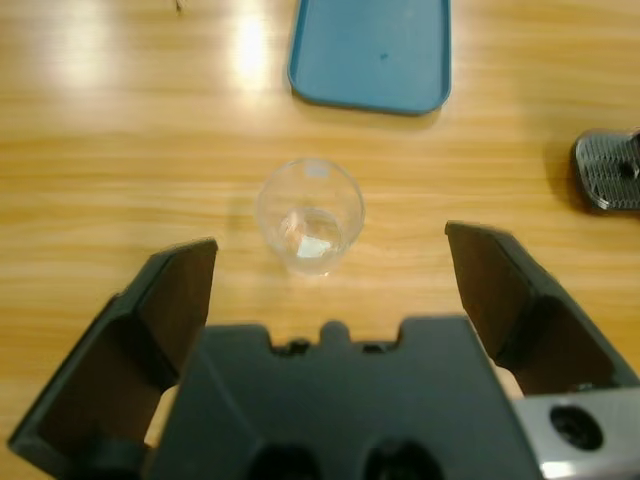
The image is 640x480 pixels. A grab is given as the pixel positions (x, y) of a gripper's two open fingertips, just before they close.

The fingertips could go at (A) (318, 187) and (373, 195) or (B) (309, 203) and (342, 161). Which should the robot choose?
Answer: B

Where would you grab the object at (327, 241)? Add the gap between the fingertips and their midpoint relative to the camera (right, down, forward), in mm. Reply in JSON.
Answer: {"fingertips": [[275, 169], [311, 201]], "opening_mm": 41, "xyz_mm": [-27, -60, 240]}

